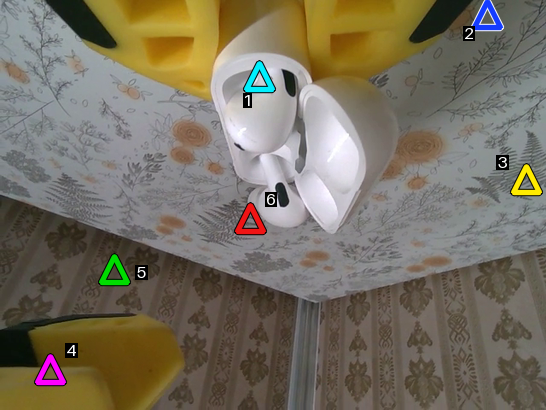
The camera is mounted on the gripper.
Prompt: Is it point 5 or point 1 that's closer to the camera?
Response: point 1

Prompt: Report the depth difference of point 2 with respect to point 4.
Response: ~12.6 cm

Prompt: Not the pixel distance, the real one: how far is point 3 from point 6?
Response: ~32.0 cm

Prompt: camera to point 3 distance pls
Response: ~32.3 cm

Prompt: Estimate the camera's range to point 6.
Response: ~47.2 cm

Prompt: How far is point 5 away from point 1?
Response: ~64.5 cm

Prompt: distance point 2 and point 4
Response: ~27.4 cm

